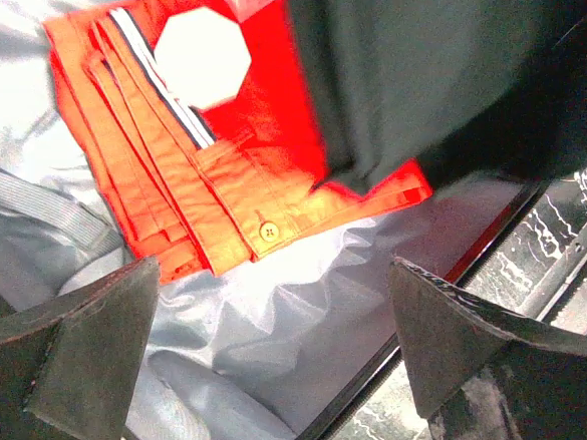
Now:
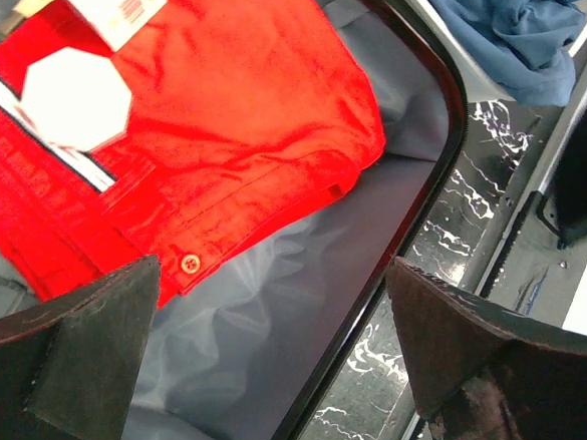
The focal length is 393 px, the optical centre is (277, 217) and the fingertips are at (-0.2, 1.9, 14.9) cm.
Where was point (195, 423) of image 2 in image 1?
[242, 386]
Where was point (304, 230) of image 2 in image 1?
[374, 227]
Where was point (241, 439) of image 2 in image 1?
[288, 410]
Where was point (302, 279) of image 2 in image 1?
[365, 273]
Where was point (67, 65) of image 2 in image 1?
[201, 24]
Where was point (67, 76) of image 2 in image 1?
[199, 34]
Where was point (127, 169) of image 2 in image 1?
[228, 133]
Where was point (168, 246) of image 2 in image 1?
[253, 210]
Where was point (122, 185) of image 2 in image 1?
[221, 146]
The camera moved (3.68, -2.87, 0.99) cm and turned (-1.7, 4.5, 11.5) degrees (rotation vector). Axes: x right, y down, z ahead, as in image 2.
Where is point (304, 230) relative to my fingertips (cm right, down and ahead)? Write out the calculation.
Match in image 1: (374, 227)
Lens distortion: small
Corrected for the turn = (374, 227) rotated by (1.7, -4.5, -11.5) degrees = (341, 199)
Shift in x = 341 - 304 = 37 px
Pixels from centre = 341 - 277 = 64 px
Depth = (focal length * move right - pixels from centre * move ahead) / shift = (393 * 3.68 - 64 * 0.99) / 37 = (1446.24 - 63.36) / 37 = 1382.88 / 37 = 37.4 cm
Right of the camera = (x - centre x) * depth / focal length = (304 - 277) * 37.4 / 393 = 2.6 cm
Down from the camera = (y - centre y) * depth / focal length = (230 - 217) * 37.4 / 393 = 1.2 cm
Offset = (right, down, depth) - fingertips = (2.6, 1.2, 37.4) - (-0.2, 1.9, 14.9) = (2.8, -0.7, 22.5) cm
Is that point where the fingertips would close? no
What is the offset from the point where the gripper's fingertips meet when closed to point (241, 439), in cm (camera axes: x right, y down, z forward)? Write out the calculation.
Match in image 1: (288, 410)
Lens distortion: small
Corrected for the turn = (288, 410) rotated by (1.7, -4.5, -11.5) degrees = (294, 392)
Shift in x = 294 - 241 = 53 px
Pixels from centre = 294 - 277 = 17 px
Depth = (focal length * move right - pixels from centre * move ahead) / shift = (393 * 3.68 - 17 * 0.99) / 53 = (1446.24 - 16.83) / 53 = 1429.41 / 53 = 27.0 cm
Right of the camera: about -2.5 cm
Down from the camera: about 15.5 cm
Offset = (right, down, depth) - fingertips = (-2.5, 15.5, 27.0) - (-0.2, 1.9, 14.9) = (-2.3, 13.6, 12.1) cm
Is that point where the fingertips would close? no
